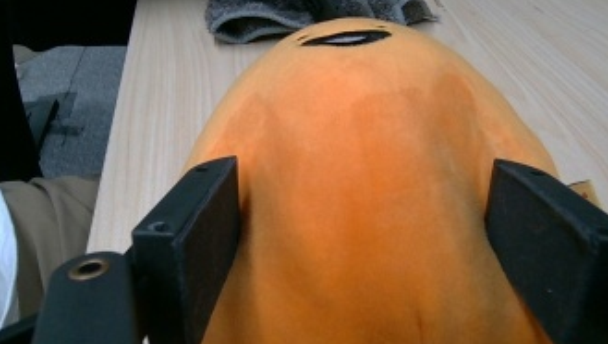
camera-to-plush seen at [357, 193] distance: 88 millimeters
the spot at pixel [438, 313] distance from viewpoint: 83 millimeters
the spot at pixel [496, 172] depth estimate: 89 millimeters
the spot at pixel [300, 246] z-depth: 89 millimeters
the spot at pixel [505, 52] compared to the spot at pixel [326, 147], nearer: the spot at pixel [326, 147]
